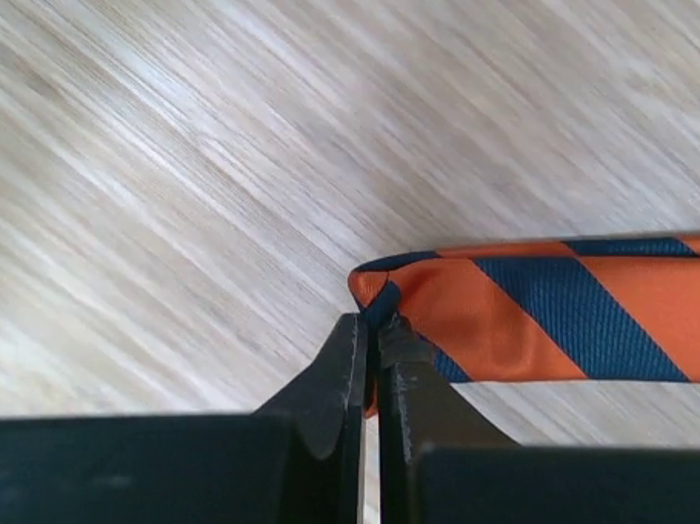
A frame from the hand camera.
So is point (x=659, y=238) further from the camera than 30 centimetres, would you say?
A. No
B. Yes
A
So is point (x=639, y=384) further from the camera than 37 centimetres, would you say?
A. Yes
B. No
B
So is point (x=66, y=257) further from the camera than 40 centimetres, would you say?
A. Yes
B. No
B
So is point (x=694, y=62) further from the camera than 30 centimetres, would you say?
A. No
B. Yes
A
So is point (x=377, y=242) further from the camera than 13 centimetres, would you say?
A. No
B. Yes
B
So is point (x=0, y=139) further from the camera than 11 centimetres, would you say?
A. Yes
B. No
A
